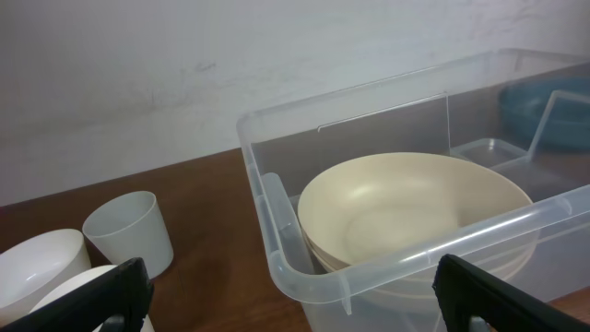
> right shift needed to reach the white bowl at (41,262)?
No.
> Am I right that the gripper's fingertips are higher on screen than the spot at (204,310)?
Yes.
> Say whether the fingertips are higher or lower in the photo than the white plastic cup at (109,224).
Lower.
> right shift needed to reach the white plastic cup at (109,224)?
No.
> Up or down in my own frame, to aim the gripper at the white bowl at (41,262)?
Down.
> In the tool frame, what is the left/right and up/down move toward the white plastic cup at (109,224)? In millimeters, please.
212 mm left / 135 mm down.
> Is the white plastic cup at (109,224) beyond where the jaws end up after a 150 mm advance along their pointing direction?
Yes.
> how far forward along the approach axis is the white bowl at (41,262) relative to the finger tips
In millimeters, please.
~207 mm.
